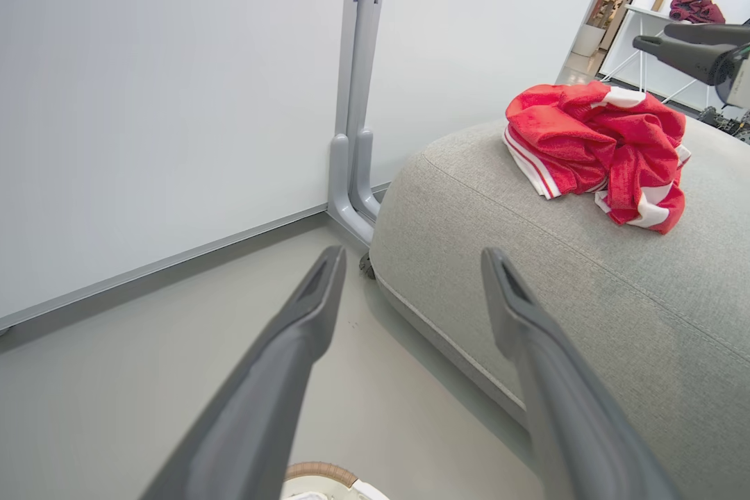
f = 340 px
Held up as a printed transparency and seen from its reverse side, which side of the seat at (619, 292) would the grey partition post at (352, 139) be on, right or left?
Answer: Right
Assuming the lens faces south, is the clothing at (584, 131) east or west of the grey partition post at (352, 139)?
Answer: West
With depth measured from the camera, does `depth(the grey partition post at (352, 139)) > depth(the clothing at (584, 131))` hold?
Answer: Yes
Would an on-camera flash light the grey partition post at (352, 139) more strongly than the seat at (619, 292)?
Answer: No
